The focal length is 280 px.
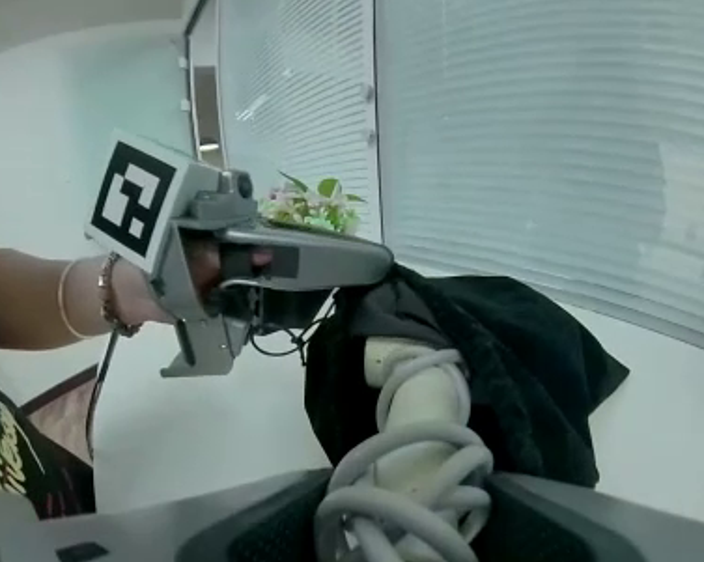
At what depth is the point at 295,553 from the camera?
6.0cm

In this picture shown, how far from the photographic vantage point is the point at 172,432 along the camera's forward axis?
0.242m

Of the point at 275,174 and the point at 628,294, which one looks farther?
the point at 275,174

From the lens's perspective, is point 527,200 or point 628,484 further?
point 527,200

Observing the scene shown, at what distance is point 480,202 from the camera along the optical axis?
479 millimetres

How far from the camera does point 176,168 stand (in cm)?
14.5

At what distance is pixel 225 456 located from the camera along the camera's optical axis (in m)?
0.208

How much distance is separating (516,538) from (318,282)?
158mm

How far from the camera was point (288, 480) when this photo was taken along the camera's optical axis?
0.072 metres

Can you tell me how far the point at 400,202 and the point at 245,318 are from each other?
0.509m

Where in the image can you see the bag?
[535,361]

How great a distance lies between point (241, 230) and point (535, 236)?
442 mm

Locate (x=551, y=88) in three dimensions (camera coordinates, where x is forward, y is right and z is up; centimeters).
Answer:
(33.1, 27.6, 30.8)

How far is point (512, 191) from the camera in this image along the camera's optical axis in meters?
0.428

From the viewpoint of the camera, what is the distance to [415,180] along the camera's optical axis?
0.582m

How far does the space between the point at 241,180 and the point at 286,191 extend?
259 mm

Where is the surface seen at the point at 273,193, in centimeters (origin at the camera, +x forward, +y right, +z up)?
(44.9, -12.3, 13.7)

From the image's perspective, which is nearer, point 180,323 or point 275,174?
point 180,323
